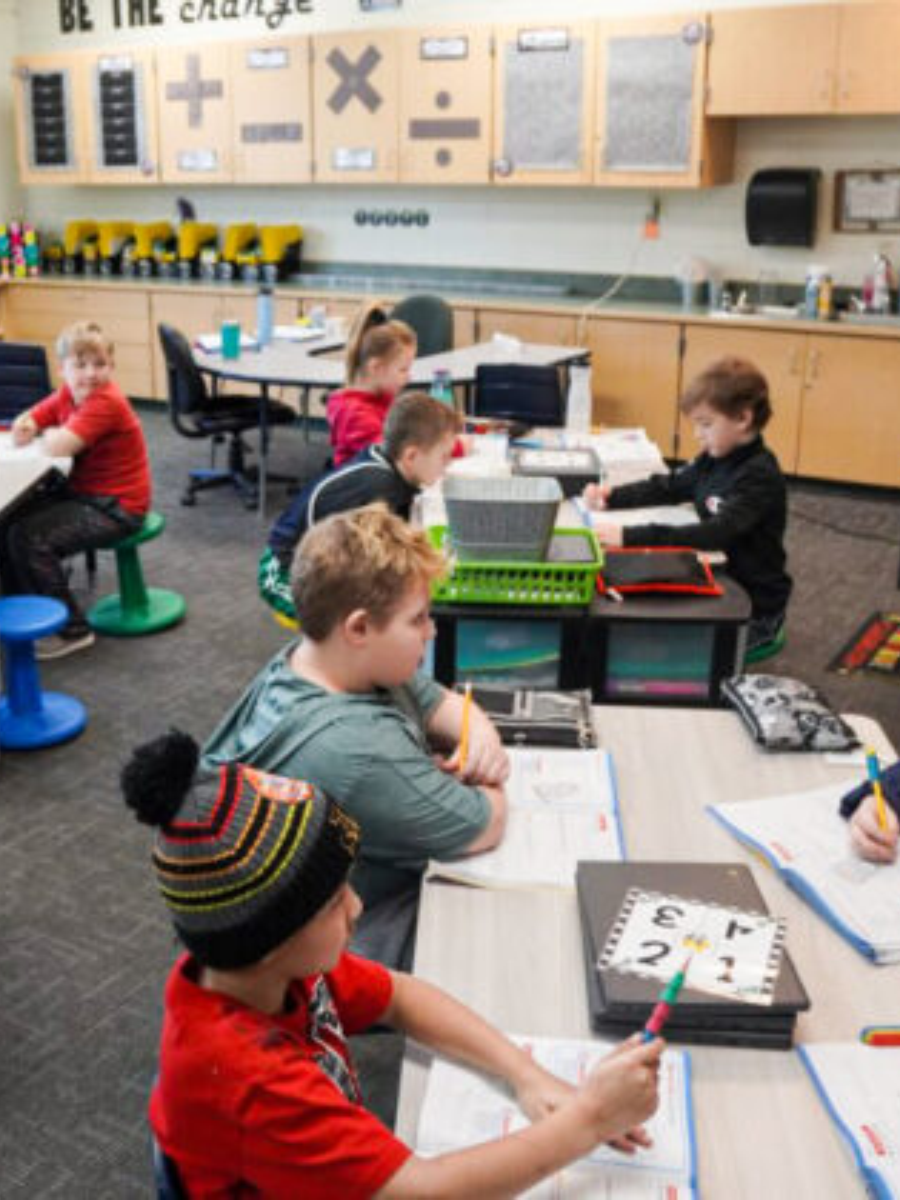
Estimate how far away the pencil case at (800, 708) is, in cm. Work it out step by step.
Edge pixels: (723, 686), (860, 746)
Real span ≈ 25.9 cm
Span in the image = √((860 − 723)² + (746 − 686)²) = 150 px
Focal length ≈ 1400 px
Distance from the camera = focal length × real span / span in the image = 1400 × 25.9 / 150 = 241.7 cm
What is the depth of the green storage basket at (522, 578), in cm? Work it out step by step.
Edge pixels: (434, 546), (601, 547)
Real span ≈ 37.3 cm
Span in the image = √((601 − 434)² + (547 − 546)²) = 167 px
Distance from the camera = focal length × real span / span in the image = 1400 × 37.3 / 167 = 312.7 cm
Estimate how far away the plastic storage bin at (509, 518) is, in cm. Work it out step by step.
Edge pixels: (443, 500), (563, 500)
Real span ≈ 26.8 cm
Span in the image = 563 − 443 = 120 px
Distance from the camera = focal length × real span / span in the image = 1400 × 26.8 / 120 = 312.7 cm
